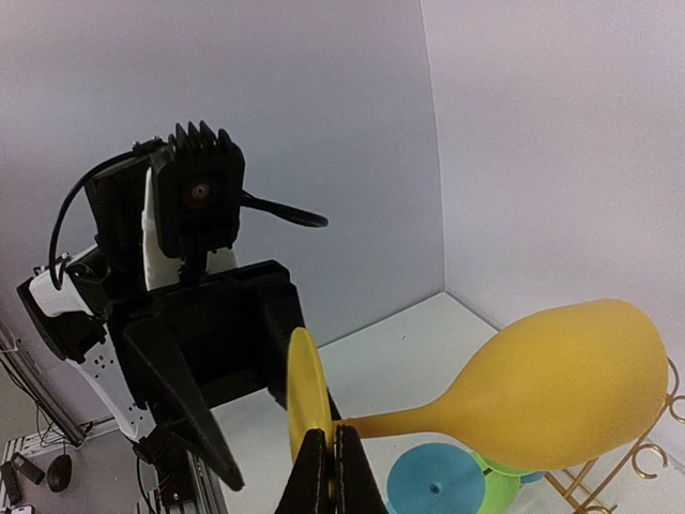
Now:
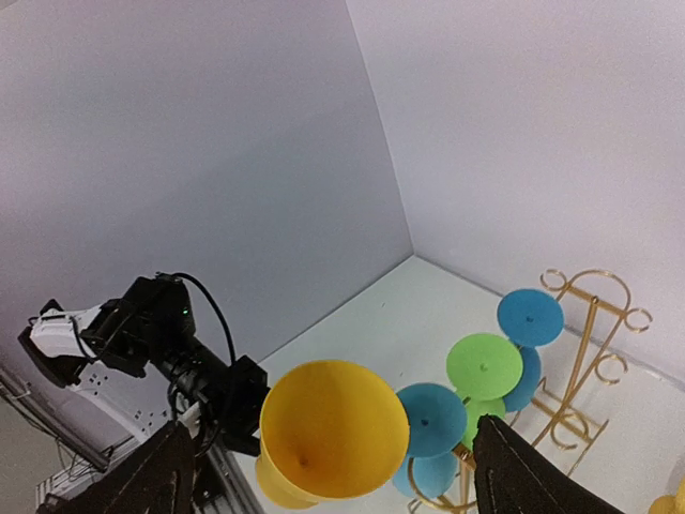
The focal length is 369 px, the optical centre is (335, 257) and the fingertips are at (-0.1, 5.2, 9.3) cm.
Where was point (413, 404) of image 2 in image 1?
[423, 464]
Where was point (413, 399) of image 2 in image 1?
[424, 459]
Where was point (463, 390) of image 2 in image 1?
[484, 459]
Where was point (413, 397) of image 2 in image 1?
[425, 457]
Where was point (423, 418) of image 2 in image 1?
[433, 483]
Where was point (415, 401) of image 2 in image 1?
[427, 461]
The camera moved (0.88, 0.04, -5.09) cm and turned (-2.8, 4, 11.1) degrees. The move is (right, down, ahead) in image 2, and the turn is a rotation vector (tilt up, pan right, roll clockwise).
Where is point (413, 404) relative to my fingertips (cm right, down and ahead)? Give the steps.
In image 1: (423, 464)
Lens distortion: too large to triangulate
Estimated depth ~ 30.8 cm
Right of the camera ~ 7.0 cm
Down from the camera ~ 13.2 cm
Offset = (right, down, depth) - fingertips = (7.0, 13.2, 30.8) - (-0.1, 5.2, 9.3) = (7.1, 8.0, 21.5) cm
Between the fingers? no
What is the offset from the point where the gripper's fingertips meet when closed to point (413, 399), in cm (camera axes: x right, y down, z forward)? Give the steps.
In image 1: (424, 459)
Lens distortion: too large to triangulate
Estimated depth ~ 31.1 cm
Right of the camera ~ 7.1 cm
Down from the camera ~ 12.9 cm
Offset = (right, down, depth) - fingertips = (7.1, 12.9, 31.1) - (-0.1, 5.2, 9.3) = (7.2, 7.7, 21.8) cm
Between the fingers? no
